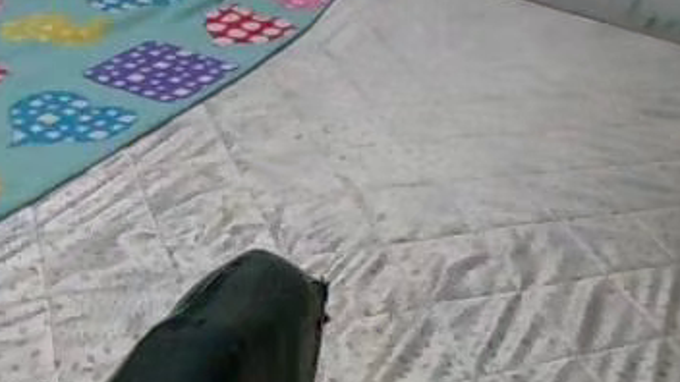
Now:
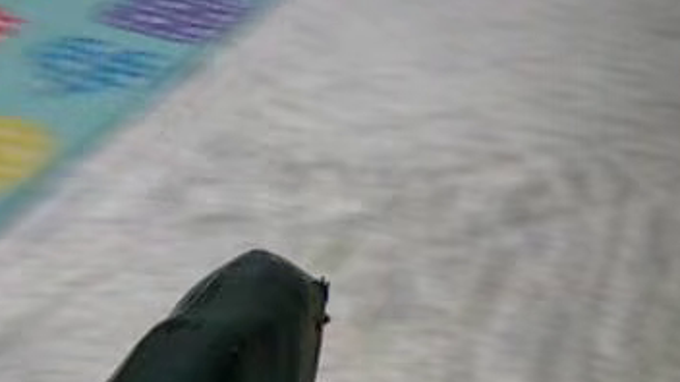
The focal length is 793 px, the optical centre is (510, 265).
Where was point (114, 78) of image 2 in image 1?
[81, 131]
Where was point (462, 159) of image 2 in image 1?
[414, 227]
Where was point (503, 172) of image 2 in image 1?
[453, 243]
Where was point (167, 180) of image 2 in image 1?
[106, 233]
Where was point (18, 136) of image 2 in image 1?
out of view
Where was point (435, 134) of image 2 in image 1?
[392, 201]
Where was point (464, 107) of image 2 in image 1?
[429, 175]
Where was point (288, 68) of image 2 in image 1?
[259, 129]
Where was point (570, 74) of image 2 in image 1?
[547, 148]
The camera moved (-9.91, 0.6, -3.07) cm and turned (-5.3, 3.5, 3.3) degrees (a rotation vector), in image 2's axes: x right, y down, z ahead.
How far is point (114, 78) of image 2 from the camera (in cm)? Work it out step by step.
Match in image 1: (81, 131)
Lens distortion: small
Corrected for the turn = (81, 131) rotated by (5.3, -3.5, -3.3) degrees = (-3, 76)
Disparity in x = -3 - 114 = -117 px
Pixels from centre = -3 - 510 = -513 px
Depth = (focal length * move right - pixels from centre * move ahead) / disparity = (793 * (-9.91) - (-513) * (-3.07)) / (-117) = (-7858.63 - 1574.91) / (-117) = -9433.54 / (-117) = 80.6 cm
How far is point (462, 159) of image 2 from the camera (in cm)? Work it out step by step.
Match in image 1: (414, 227)
Lens distortion: small
Corrected for the turn = (414, 227) rotated by (5.3, -3.5, -3.3) degrees = (359, 159)
Disparity in x = 359 - 462 = -103 px
Pixels from centre = 359 - 510 = -151 px
Depth = (focal length * move right - pixels from centre * move ahead) / disparity = (793 * (-9.91) - (-151) * (-3.07)) / (-103) = (-7858.63 - 463.57) / (-103) = -8322.2 / (-103) = 80.8 cm
